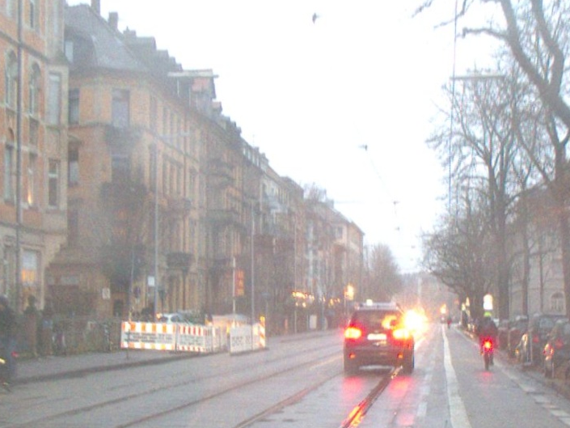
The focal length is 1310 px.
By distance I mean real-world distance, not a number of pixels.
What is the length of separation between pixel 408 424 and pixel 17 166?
1634 inches

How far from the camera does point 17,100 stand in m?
57.1

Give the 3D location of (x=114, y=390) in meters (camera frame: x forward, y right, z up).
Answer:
(50.21, -6.58, -6.49)

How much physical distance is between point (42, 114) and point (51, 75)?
7.54ft

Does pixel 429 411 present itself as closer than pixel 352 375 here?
Yes

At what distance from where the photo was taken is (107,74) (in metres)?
79.9

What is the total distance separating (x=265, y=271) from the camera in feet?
167

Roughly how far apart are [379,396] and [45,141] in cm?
3110

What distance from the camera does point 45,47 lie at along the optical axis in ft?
200

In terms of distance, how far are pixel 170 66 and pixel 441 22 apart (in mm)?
21691

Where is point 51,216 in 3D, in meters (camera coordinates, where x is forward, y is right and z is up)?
(60.95, -10.88, -0.12)

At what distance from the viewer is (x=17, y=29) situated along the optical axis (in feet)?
188

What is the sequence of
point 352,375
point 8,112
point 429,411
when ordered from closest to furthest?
point 429,411 → point 352,375 → point 8,112

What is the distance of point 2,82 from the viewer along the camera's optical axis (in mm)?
55108

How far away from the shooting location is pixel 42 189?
59922mm

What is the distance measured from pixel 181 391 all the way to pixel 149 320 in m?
2.88

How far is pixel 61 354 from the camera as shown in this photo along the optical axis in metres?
42.4

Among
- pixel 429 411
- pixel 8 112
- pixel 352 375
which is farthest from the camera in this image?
pixel 8 112

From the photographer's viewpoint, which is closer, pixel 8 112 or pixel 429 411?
pixel 429 411

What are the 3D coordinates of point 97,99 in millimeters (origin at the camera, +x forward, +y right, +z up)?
(80265, -11431, 6635)

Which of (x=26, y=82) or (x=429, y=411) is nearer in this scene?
(x=429, y=411)

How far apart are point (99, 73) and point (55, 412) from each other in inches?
1331

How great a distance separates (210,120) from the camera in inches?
2002
